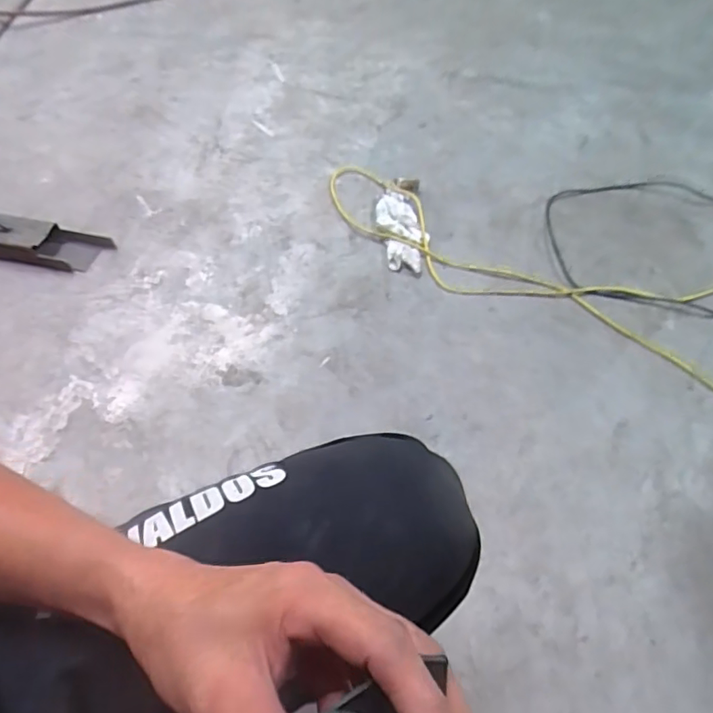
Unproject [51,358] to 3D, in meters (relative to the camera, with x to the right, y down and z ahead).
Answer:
(-0.536, 0.004, 0.913)

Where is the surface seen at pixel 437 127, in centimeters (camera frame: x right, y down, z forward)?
(17.3, -49.2, 113.9)

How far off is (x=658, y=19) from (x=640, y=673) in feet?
4.557

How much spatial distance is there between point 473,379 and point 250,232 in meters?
0.530

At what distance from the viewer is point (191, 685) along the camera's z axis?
0.208 metres

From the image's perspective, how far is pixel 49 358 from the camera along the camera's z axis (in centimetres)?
91.4

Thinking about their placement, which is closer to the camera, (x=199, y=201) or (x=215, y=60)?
(x=199, y=201)

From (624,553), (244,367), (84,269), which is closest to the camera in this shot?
(624,553)

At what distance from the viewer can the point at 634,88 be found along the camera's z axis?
1.105 meters

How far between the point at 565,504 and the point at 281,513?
53.6 cm

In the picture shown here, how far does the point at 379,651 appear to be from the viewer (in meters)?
0.192

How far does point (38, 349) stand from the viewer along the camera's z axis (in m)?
0.924

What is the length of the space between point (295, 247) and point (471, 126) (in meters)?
0.467

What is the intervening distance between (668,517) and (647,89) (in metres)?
0.872

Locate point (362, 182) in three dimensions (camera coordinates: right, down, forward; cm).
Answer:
(1.1, -34.5, 104.9)

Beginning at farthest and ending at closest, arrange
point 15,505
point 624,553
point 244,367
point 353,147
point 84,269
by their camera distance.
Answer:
1. point 353,147
2. point 84,269
3. point 244,367
4. point 624,553
5. point 15,505

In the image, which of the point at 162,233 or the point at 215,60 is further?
the point at 215,60

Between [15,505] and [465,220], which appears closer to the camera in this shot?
[15,505]

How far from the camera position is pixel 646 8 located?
1252mm

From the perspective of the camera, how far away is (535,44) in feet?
4.044

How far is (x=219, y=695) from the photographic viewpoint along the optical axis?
0.205 m

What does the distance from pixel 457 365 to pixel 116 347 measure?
590mm

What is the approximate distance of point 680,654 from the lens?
0.640 metres
